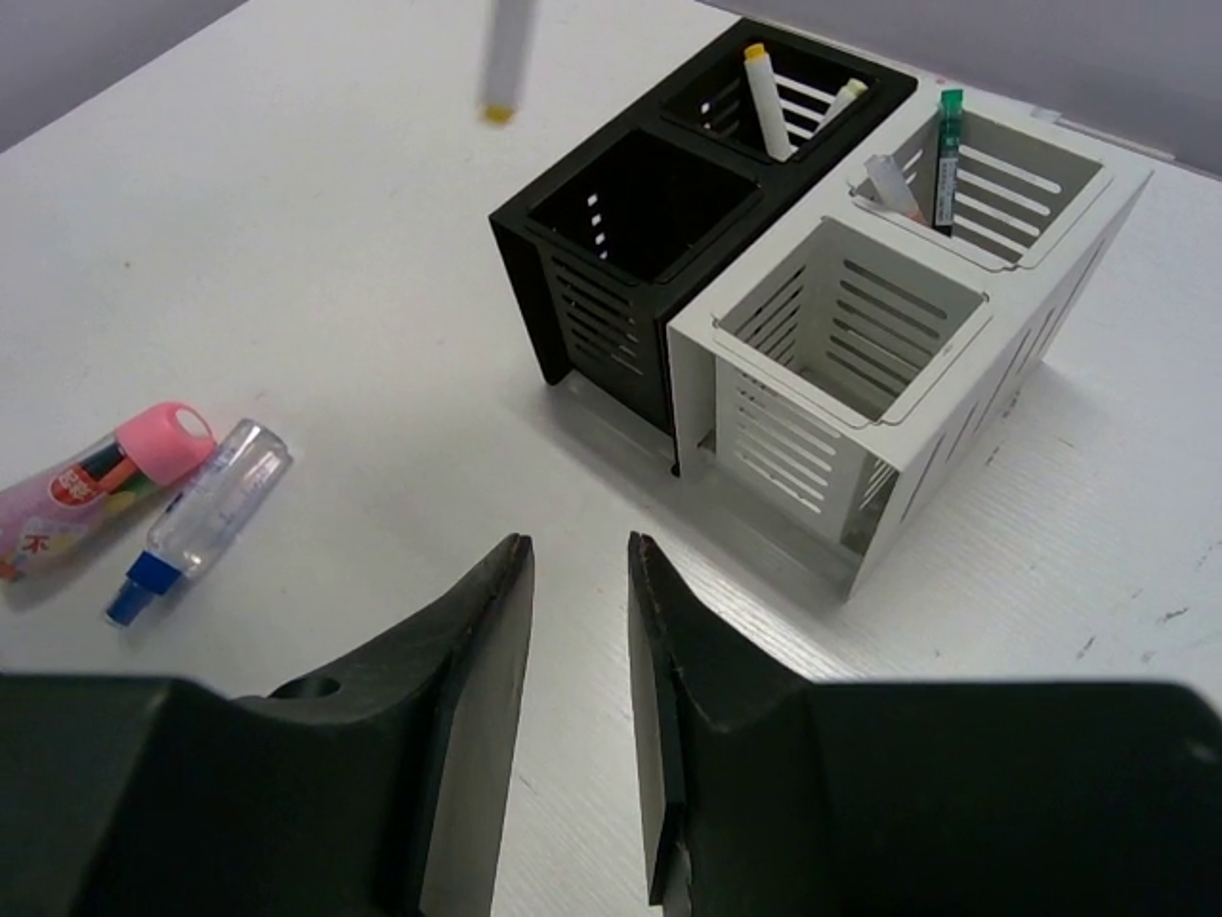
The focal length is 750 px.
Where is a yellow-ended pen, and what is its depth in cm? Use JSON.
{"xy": [506, 39], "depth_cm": 25.3}
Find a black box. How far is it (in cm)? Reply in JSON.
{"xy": [659, 220], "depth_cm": 40.0}
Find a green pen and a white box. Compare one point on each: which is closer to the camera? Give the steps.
Green pen: at (951, 100), depth ≈ 33.4 cm
White box: at (850, 354), depth ≈ 36.9 cm
Depths: 33.4 < 36.9
Closer: green pen
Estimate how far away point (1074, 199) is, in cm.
32.9
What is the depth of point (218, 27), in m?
0.740
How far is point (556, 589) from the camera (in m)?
0.386
